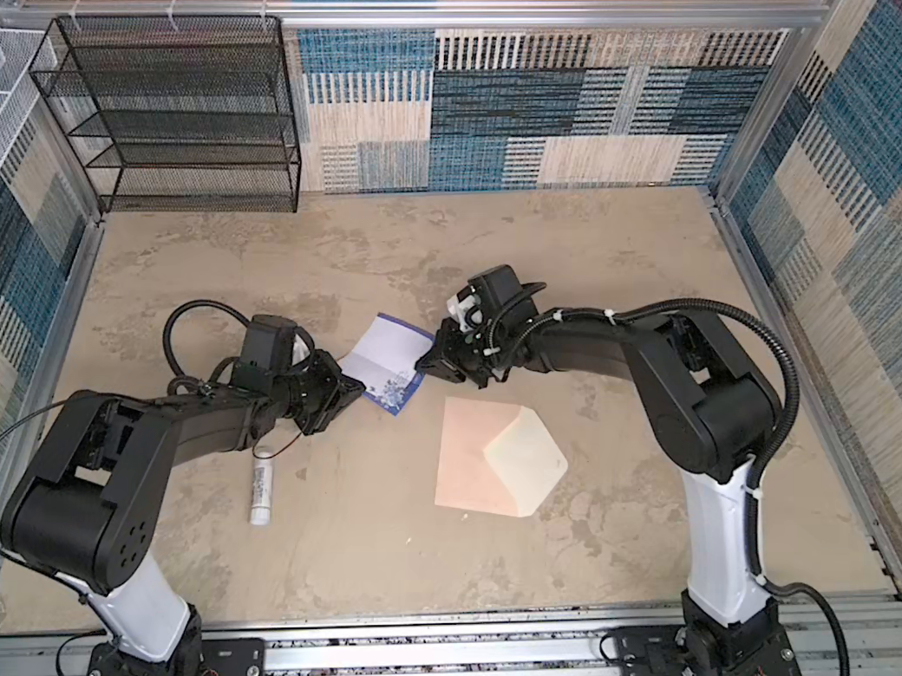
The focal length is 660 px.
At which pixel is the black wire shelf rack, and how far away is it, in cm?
(167, 111), 111.6 cm
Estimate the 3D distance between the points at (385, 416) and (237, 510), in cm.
23.3
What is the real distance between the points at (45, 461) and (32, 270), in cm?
66.8
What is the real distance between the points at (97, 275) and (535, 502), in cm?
80.0
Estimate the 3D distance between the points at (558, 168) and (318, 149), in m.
0.447
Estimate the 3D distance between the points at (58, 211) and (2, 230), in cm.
17.3
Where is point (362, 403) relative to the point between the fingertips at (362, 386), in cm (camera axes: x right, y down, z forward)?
-0.1, 2.1, -1.1
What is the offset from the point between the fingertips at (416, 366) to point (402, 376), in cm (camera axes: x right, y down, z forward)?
-2.1, 1.5, -0.6
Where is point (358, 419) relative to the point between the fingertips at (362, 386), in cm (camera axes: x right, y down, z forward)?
-0.7, 4.8, 0.8
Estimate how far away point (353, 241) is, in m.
1.159
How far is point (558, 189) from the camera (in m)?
1.271
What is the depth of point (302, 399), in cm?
82.4
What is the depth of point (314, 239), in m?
1.170
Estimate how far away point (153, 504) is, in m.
0.506
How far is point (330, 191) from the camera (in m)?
1.255
